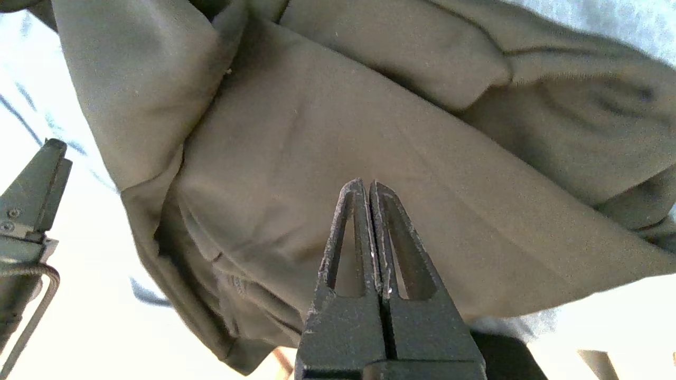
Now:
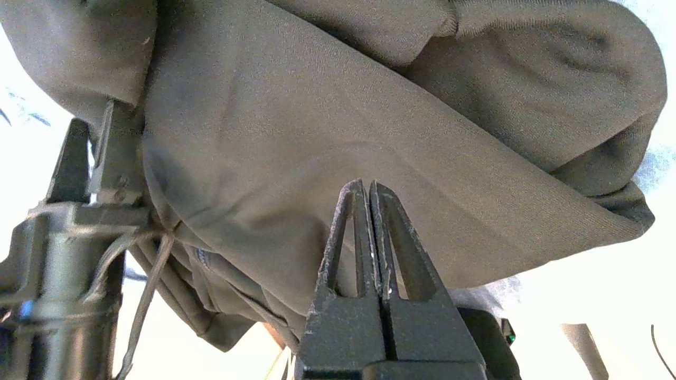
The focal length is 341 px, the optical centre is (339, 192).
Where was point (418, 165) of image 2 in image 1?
[470, 200]
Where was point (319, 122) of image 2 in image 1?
[375, 160]
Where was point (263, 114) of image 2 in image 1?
[322, 152]
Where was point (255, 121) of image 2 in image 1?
[315, 158]
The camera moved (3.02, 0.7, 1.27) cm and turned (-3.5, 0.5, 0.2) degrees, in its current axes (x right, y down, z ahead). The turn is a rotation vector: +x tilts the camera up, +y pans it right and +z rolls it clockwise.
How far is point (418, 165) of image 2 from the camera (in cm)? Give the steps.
Same point in image 1: (470, 200)
Lens distortion: small
With the camera's turn undone = (470, 200) rotated by (3.5, -0.5, -0.2) degrees = (467, 179)
Shift in x = 467 − 418 = 49 px
Pixels from centre = 467 − 339 = 128 px
Depth = (focal length × move right − pixels from centre × move ahead) / shift = (341 × 3.02 − 128 × 1.27) / 49 = (1029.82 − 162.56) / 49 = 867.26 / 49 = 17.7 cm
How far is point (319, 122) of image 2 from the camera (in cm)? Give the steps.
Same point in image 1: (375, 160)
Lens distortion: small
With the camera's turn undone = (375, 160) rotated by (3.5, -0.5, -0.2) degrees = (372, 139)
Shift in x = 372 − 319 = 53 px
Pixels from centre = 372 − 339 = 33 px
Depth = (focal length × move right − pixels from centre × move ahead) / shift = (341 × 3.02 − 33 × 1.27) / 53 = (1029.82 − 41.91) / 53 = 987.91 / 53 = 18.6 cm
